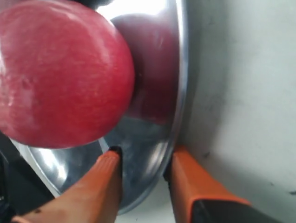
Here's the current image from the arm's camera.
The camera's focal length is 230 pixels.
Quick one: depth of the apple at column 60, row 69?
About 97 mm.
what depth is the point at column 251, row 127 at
About 97 mm.
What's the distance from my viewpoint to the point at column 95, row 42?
About 105 mm.
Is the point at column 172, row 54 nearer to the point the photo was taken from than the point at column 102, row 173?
No.
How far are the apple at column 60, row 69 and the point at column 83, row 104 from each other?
About 18 mm.
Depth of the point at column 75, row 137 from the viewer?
About 115 mm.
